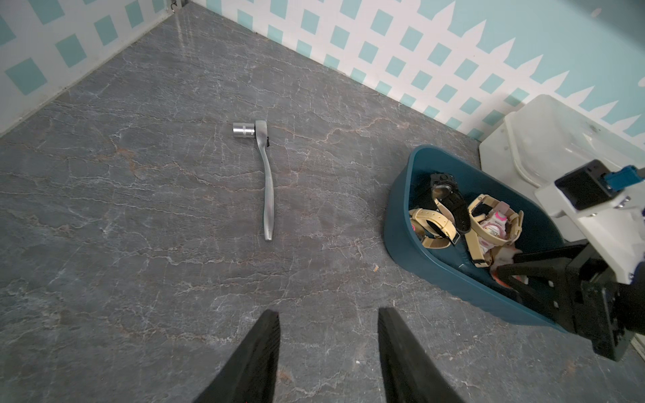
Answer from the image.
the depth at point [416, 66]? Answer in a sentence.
Along the camera's viewing axis, point [416, 66] is 44.3 centimetres out.

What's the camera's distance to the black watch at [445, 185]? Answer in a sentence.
The black watch at [445, 185] appears at a camera distance of 31.2 centimetres.

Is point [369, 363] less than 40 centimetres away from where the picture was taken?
yep

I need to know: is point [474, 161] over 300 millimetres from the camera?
yep

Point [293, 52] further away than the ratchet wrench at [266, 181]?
yep

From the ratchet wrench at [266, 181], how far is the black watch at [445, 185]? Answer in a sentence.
The segment joining the ratchet wrench at [266, 181] and the black watch at [445, 185] has a length of 23.9 centimetres.

